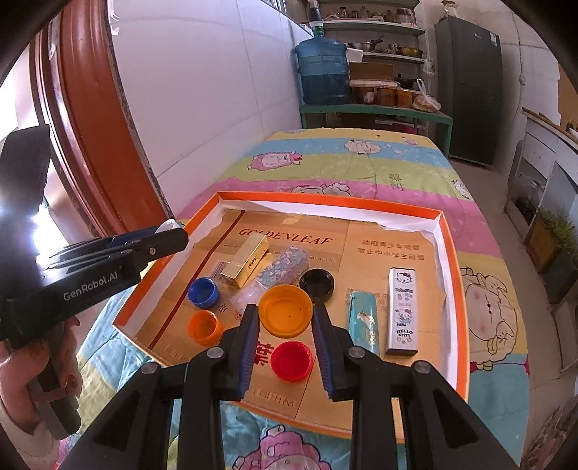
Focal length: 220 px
The gold box is roughly 24 mm across.
The real-world length of the gold box comes to approximately 61 mm.
The nearer to the camera, of the blue cap at (203, 293) and the teal lighter, is the teal lighter.
Of the pair the gold box and the orange cap at (203, 327), the one farther out is the gold box.
